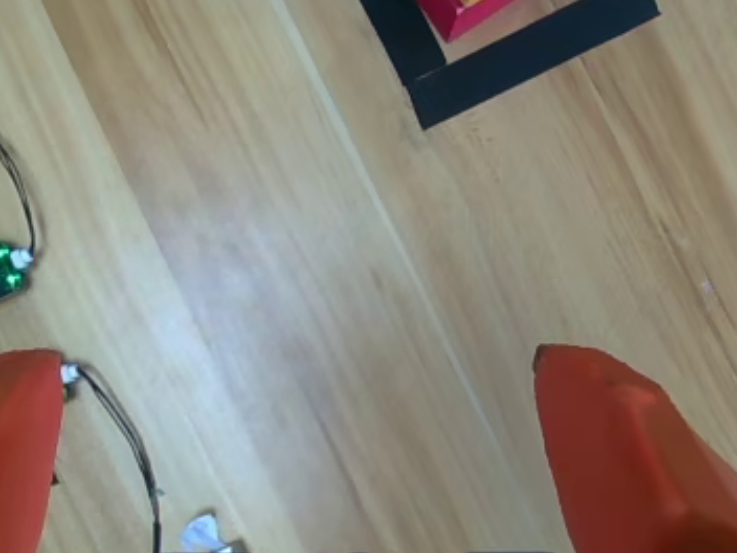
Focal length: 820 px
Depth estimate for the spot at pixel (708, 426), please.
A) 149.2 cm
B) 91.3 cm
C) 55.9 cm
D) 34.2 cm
D
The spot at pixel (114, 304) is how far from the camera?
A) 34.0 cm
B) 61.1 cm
A
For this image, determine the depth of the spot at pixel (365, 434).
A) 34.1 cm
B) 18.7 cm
A
